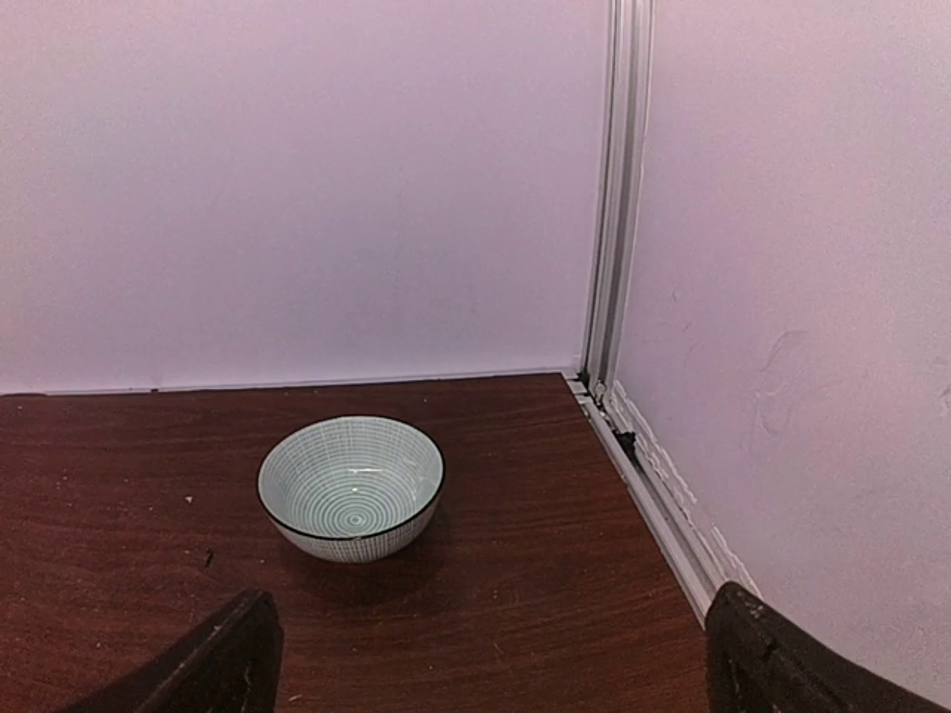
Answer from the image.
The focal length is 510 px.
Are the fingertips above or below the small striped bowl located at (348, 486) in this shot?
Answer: Below.
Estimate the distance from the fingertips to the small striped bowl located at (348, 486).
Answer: Approximately 236 mm.
